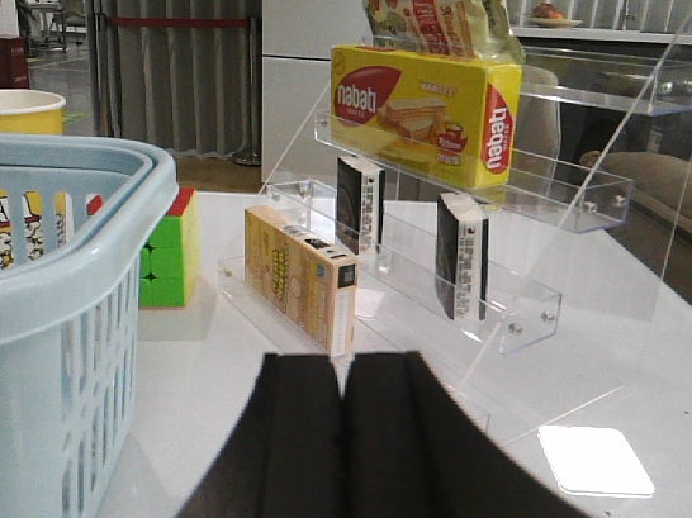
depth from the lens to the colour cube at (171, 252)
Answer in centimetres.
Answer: ~55.4 centimetres
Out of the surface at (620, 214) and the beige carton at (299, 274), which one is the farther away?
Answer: the beige carton at (299, 274)
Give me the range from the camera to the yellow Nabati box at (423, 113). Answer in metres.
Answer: ~0.491 metres
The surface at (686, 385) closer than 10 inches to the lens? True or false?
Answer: false
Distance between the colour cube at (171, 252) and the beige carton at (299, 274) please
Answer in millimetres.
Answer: ~124 millimetres
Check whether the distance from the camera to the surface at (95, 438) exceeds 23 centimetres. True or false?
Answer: true
